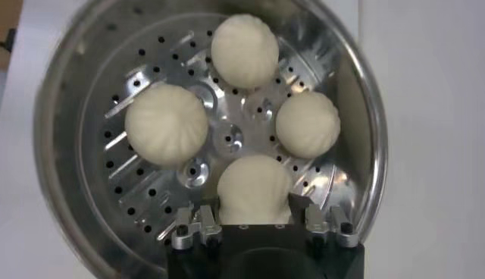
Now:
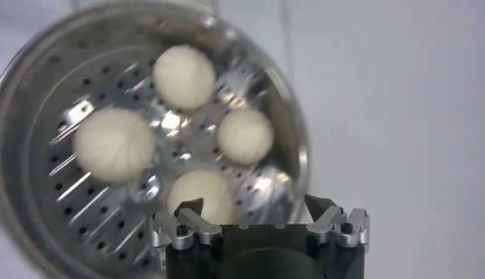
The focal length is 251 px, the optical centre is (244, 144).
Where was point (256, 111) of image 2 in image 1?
[323, 97]
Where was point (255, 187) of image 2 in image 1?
[311, 183]
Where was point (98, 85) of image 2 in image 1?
[153, 56]
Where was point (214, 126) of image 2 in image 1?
[274, 111]
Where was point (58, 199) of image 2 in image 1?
[109, 178]
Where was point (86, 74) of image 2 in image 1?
[141, 44]
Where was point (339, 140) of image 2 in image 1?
[410, 135]
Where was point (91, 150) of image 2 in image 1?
[142, 129]
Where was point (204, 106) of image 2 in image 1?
[263, 86]
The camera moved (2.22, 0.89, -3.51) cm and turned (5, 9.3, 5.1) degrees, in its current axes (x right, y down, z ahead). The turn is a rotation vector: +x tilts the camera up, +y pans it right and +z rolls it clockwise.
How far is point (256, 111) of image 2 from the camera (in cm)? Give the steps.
Match in image 1: (323, 97)
Lens distortion: small
With the camera's turn undone = (323, 97) rotated by (-5, -9.3, -5.1) degrees = (276, 116)
Disparity in x = 276 - 256 = 20 px
Pixels from centre = 276 - 244 = 32 px
Depth = (focal length · move right - pixels from centre · move ahead) / disparity = (251 · 2.22 - 32 · (-3.51)) / 20 = (557.22 - (-112.32)) / 20 = 669.54 / 20 = 33.5 cm
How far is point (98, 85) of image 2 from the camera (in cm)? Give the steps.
Match in image 1: (153, 56)
Lens distortion: small
With the camera's turn undone = (153, 56) rotated by (-5, -9.3, -5.1) degrees = (100, 85)
Disparity in x = 100 - 98 = 2 px, too small to triangulate
Estimated depth ≈ 28.3 cm
